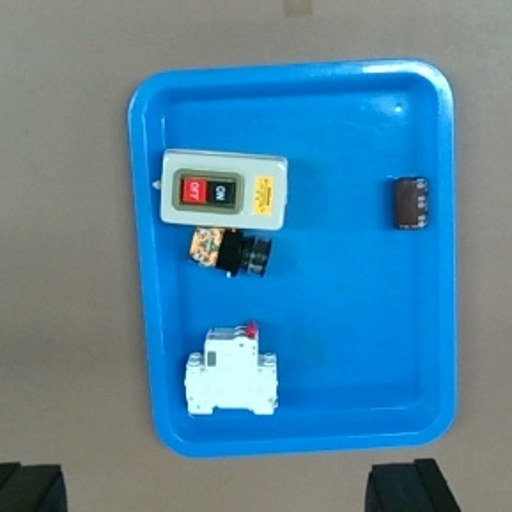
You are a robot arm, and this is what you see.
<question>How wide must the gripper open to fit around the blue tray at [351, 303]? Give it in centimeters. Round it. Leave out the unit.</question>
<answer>26</answer>
